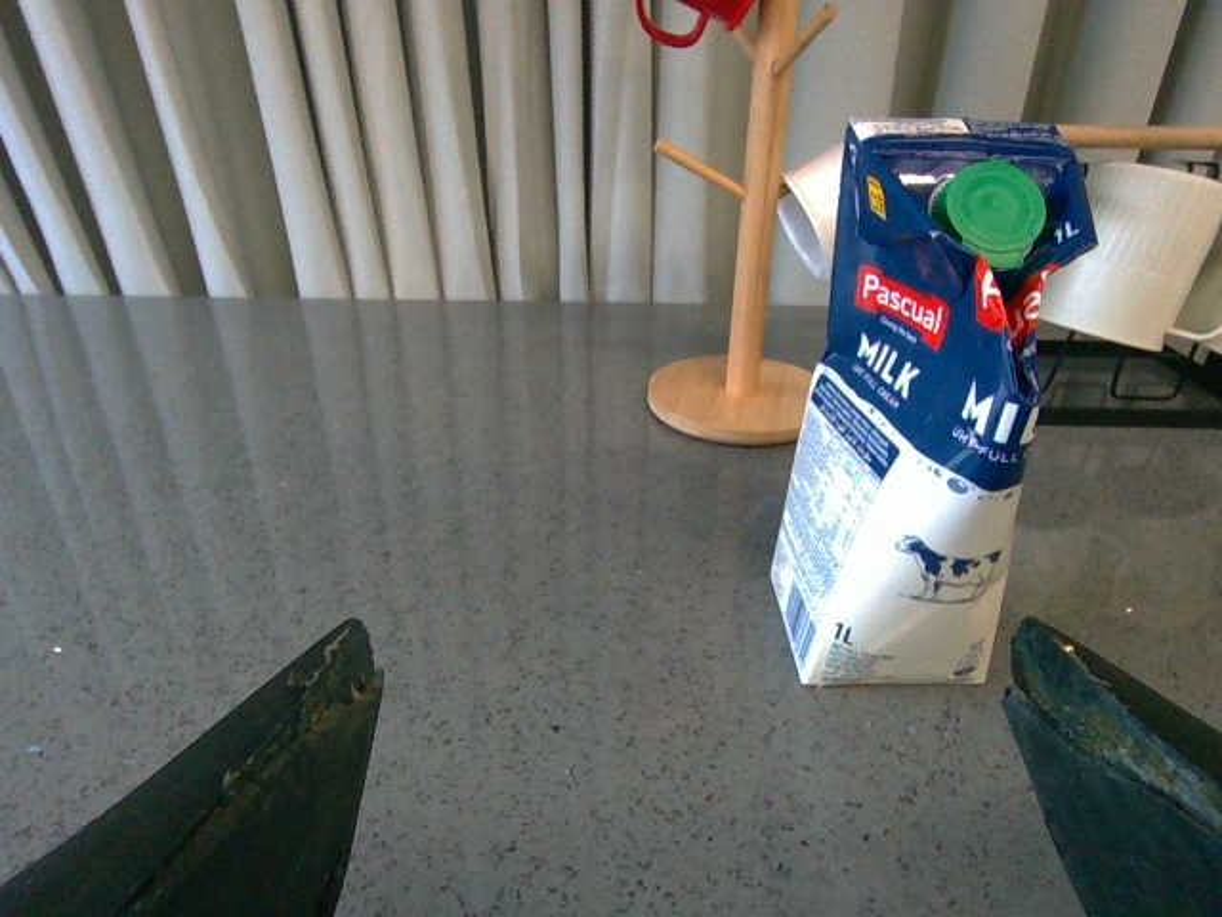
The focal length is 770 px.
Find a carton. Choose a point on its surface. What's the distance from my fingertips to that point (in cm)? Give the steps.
Where the fingertips would meet: at (678, 630), depth ≈ 10.2 cm
Carton: at (927, 402), depth ≈ 24.0 cm
Ahead = object depth − fingertip depth = 24.0 − 10.2 = 13.8 cm
Right of the fingertips ≈ 9.1 cm
Down from the fingertips ≈ -4.3 cm
Total distance = √(ahead² + right² + down²) = √(13.8² + 9.1² + (-4.3)²) = 17.1 cm
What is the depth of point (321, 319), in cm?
67.0
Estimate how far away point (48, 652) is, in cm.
30.7
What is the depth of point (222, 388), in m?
0.542
